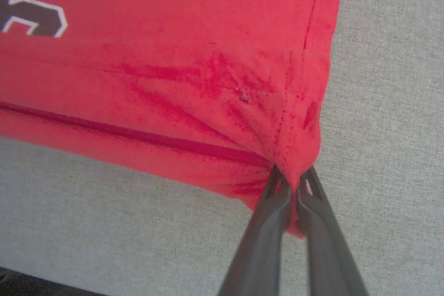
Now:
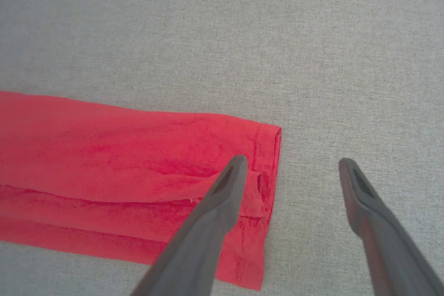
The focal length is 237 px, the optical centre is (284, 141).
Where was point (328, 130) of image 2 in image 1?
[374, 90]
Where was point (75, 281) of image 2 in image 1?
[43, 239]
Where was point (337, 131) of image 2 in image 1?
[386, 92]
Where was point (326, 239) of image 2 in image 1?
[353, 219]
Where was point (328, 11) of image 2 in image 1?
out of view
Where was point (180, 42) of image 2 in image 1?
out of view
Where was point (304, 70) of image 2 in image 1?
[353, 3]
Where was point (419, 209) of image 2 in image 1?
out of view
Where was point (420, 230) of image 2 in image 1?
out of view
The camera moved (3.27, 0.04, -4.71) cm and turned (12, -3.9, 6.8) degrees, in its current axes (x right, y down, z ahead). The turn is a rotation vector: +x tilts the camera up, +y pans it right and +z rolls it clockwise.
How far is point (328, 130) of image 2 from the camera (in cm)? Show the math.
Match in image 1: (374, 90)
Lens distortion: small
With the camera's turn undone = (374, 90) rotated by (-12, 3.9, -6.8) degrees = (386, 128)
Shift in x = 386 - 328 = 58 px
Pixels from centre = 386 - 284 = 102 px
Depth = (focal length * move right - pixels from centre * move ahead) / shift = (237 * 3.27 - 102 * (-4.71)) / 58 = (774.99 - (-480.42)) / 58 = 1255.41 / 58 = 21.6 cm
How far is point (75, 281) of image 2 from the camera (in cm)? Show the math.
Match in image 1: (43, 239)
Lens distortion: too large to triangulate
Depth ~ 20.5 cm
